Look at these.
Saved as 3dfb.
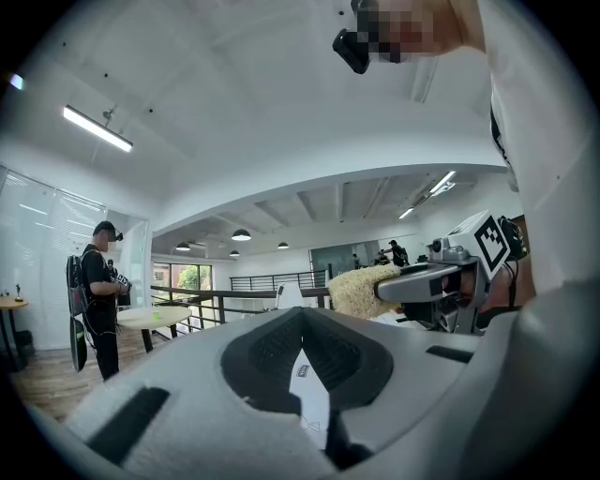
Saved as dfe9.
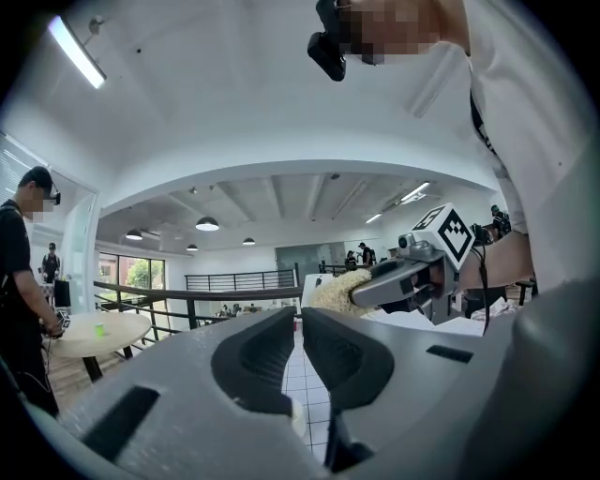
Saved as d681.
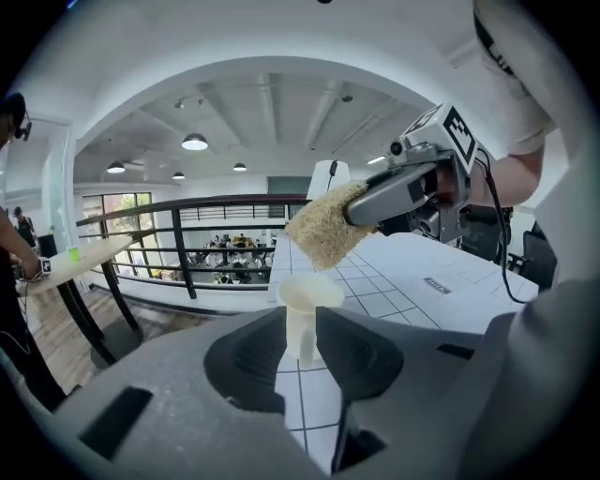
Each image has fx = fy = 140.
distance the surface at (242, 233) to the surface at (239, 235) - 0.7 feet
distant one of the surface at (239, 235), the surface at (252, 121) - the surface at (239, 235)
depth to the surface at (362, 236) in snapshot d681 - 0.5 feet
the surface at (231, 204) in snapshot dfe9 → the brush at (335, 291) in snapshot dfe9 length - 17.8 feet
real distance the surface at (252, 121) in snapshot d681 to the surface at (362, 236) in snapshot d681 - 18.2 feet
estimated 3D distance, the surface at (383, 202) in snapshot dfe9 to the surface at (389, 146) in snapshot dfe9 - 15.8 feet
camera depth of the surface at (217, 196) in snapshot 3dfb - 6.0 feet
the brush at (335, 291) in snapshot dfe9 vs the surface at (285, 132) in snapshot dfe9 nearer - the brush at (335, 291) in snapshot dfe9
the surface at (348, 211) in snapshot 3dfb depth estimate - 20.5 feet
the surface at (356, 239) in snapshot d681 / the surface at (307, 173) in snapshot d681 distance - 23.3 feet
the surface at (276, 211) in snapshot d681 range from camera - 23.0 feet
